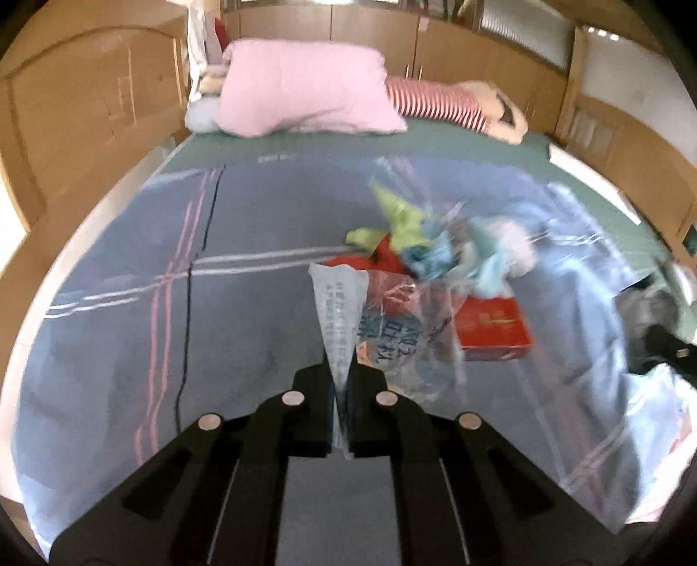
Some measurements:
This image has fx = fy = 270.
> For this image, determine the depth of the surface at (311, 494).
approx. 13.2 cm
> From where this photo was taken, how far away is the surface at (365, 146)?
approx. 51.5 cm
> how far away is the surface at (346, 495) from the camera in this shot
approx. 13.2 cm
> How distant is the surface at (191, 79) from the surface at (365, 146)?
approx. 64.5 cm
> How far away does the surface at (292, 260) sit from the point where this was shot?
approx. 27.0 cm
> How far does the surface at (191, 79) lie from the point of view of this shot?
approx. 57.9 cm
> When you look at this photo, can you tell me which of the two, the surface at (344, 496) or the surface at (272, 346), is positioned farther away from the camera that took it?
the surface at (272, 346)
